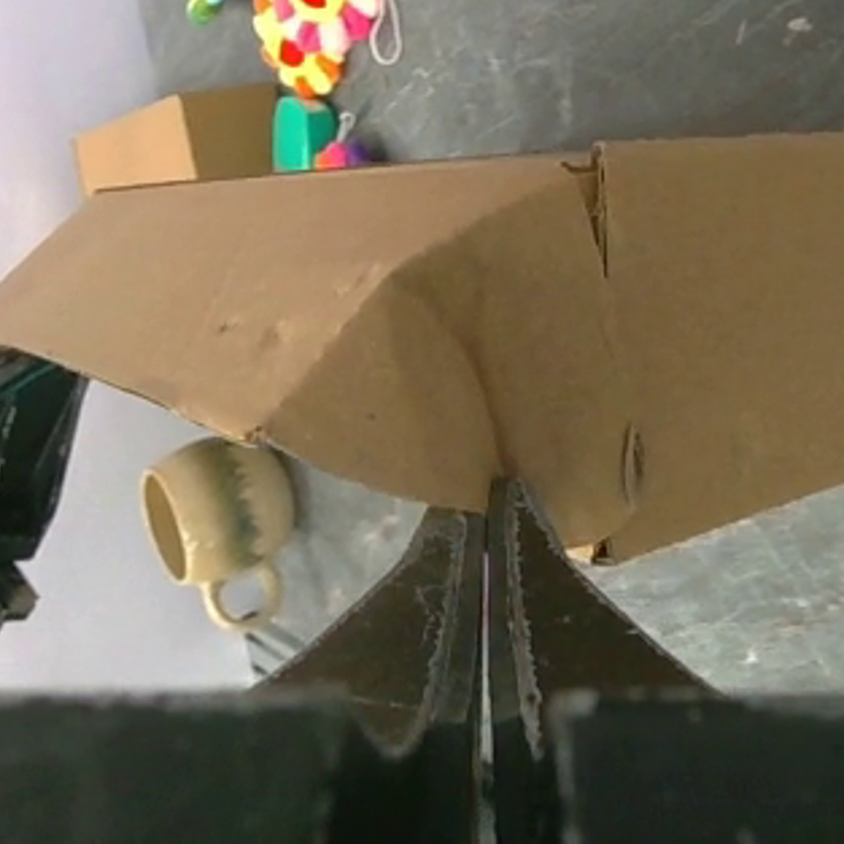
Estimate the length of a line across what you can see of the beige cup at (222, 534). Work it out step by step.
Actual span ≈ 10.4 cm
Opposite edges: (160, 555), (293, 511)
Span in pixels = √((293 - 160)² + (555 - 511)²) = 140 px
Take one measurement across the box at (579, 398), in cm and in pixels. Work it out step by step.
Actual span ≈ 5.5 cm
Opposite edges: (568, 156), (586, 547)
Span in pixels = √((586 - 568)² + (547 - 156)²) = 391 px
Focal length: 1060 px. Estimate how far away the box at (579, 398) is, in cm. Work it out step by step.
Distance from the camera = focal length · actual span / span in pixels = 1060 · 5.5 / 391 = 14.9 cm
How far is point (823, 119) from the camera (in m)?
0.325
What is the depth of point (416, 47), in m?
0.500
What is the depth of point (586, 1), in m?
0.398
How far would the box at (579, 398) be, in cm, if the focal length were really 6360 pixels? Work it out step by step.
Distance from the camera = focal length · actual span / span in pixels = 6360 · 5.5 / 391 = 89.5 cm
